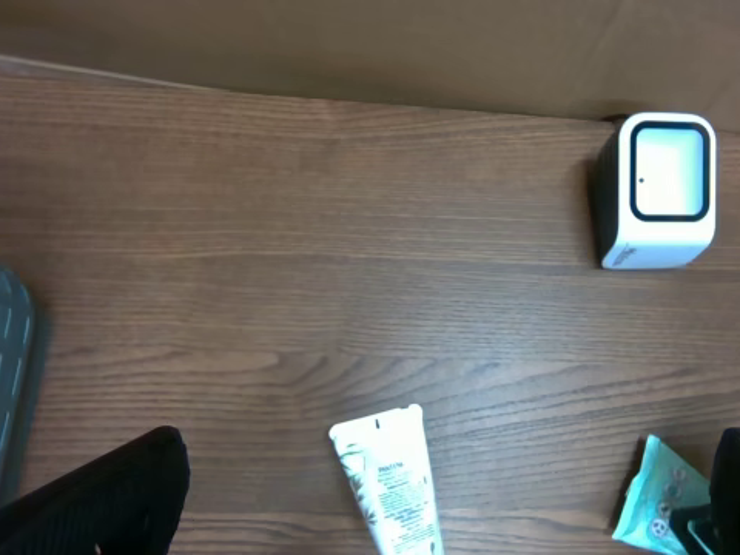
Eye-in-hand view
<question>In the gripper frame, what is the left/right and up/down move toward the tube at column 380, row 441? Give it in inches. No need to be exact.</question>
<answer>left by 2 in, down by 8 in</answer>
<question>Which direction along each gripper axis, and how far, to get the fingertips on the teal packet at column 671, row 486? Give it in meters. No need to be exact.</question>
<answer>right by 0.20 m, down by 0.27 m, forward by 0.23 m</answer>
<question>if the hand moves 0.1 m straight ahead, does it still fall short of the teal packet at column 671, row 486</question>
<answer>yes</answer>
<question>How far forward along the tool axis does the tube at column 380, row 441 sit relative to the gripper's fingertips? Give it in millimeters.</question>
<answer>approximately 219 mm</answer>
